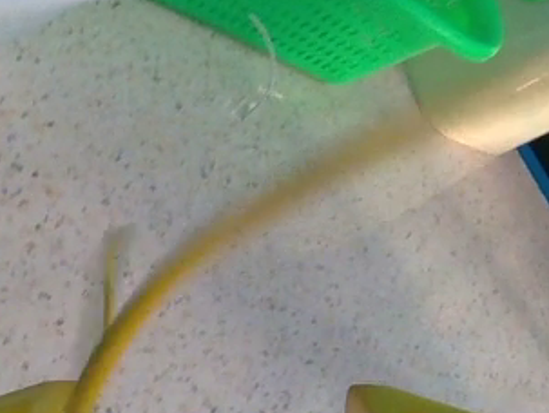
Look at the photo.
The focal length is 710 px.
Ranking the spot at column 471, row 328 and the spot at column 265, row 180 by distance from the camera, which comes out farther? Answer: the spot at column 471, row 328
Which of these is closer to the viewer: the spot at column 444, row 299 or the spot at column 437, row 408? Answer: the spot at column 437, row 408
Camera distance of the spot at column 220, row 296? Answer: 12.1 inches
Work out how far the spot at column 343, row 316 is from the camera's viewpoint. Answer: 14.3 inches
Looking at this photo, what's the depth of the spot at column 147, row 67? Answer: 13.3 inches
